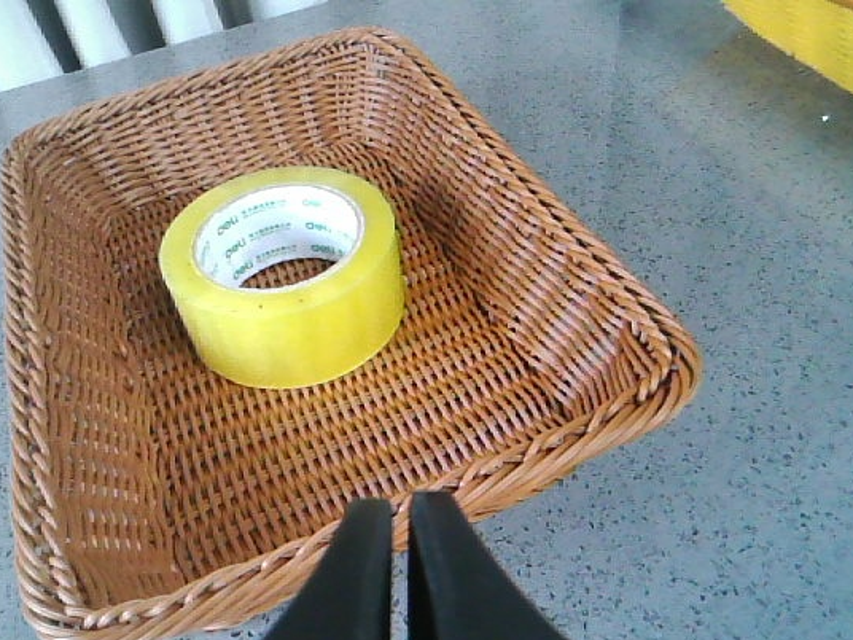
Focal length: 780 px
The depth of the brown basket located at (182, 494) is 32.5 centimetres.
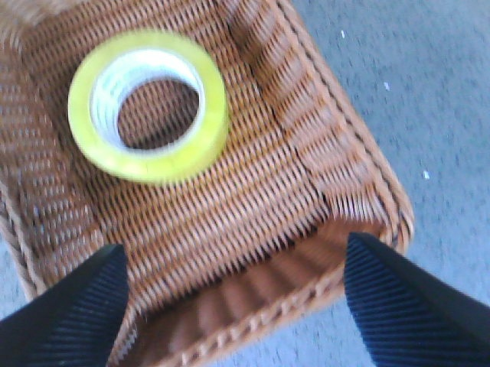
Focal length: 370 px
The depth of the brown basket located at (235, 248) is 29.0 centimetres.
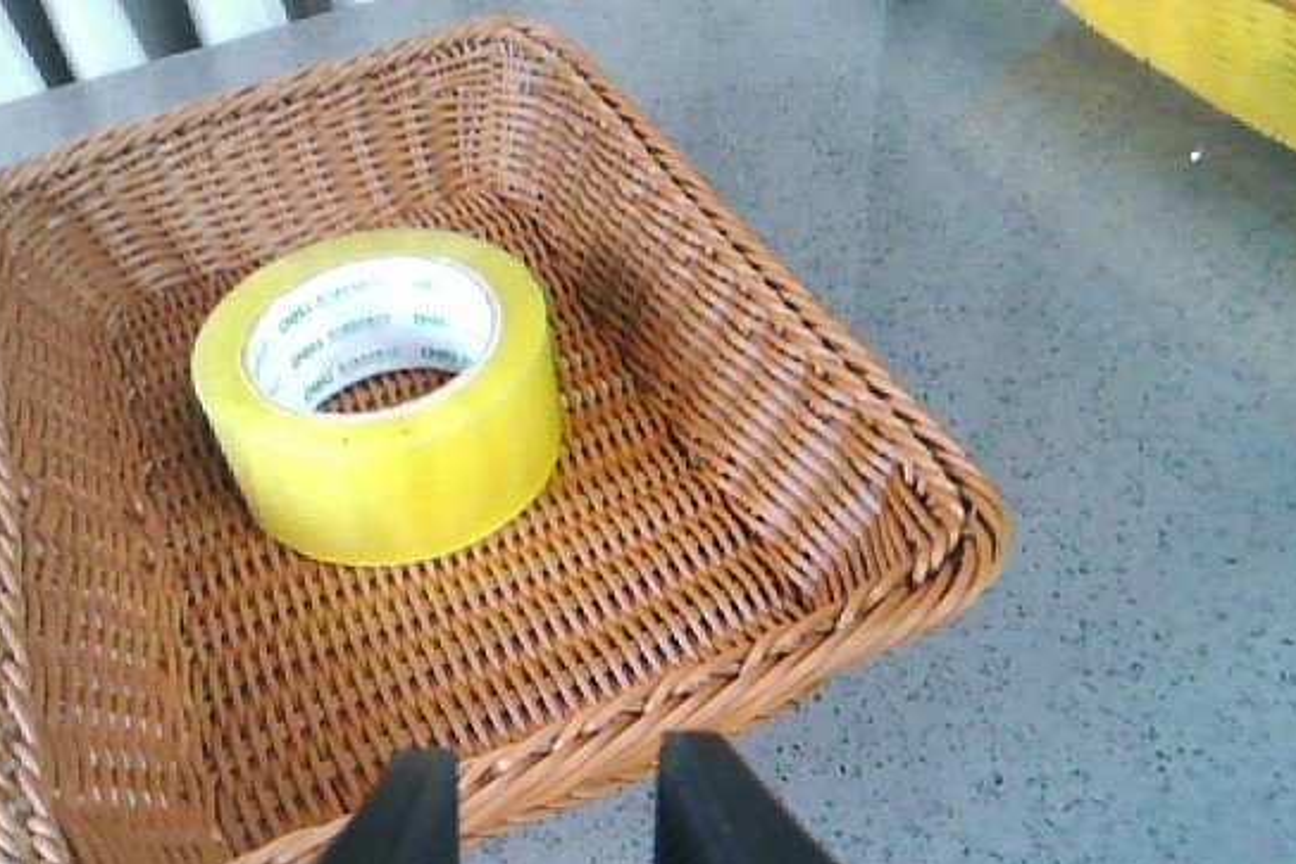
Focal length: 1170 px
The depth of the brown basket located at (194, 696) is 33.2 centimetres.
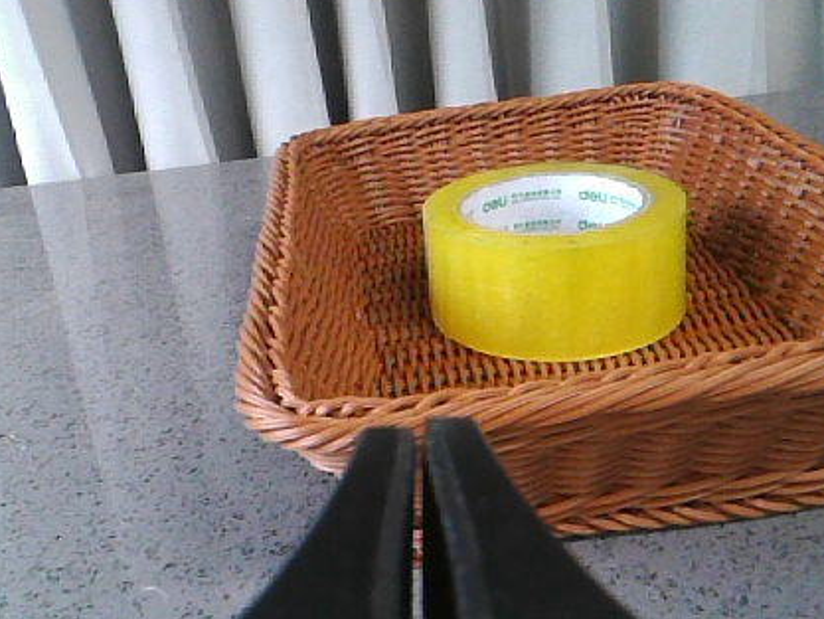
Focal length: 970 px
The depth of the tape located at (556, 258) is 35.7 centimetres.
